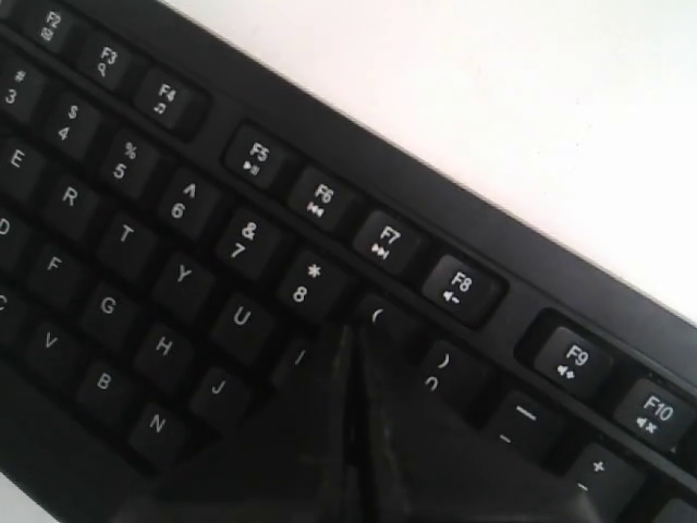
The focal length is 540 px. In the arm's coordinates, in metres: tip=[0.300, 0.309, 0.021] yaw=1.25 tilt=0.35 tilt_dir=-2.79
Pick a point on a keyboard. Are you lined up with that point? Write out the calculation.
Keyboard: pixel (197, 217)
Spot straight below the gripper: (362, 376)
Gap right in the image ≈ -0.045 m
Gap up in the image ≈ 0.037 m
Image right, in the arm's axes = (cos(yaw), sin(yaw)) = (cos(1.25), sin(1.25)) = (0.315, 0.949)
Image up, in the arm's axes = (-sin(yaw), cos(yaw)) = (-0.949, 0.315)
Move = gap right × image right + gap up × image up = -0.045 × (0.315, 0.949) + 0.037 × (-0.949, 0.315) = (-0.049, -0.031) m
Goal = tip + move = (0.300, 0.309) + (-0.049, -0.031) = (0.251, 0.278) m
Length of the move = √((-0.049)² + (-0.031)²) = 0.058 m
Lined up (within 0.02 m)? 0.058 ≥ 0.02, so no
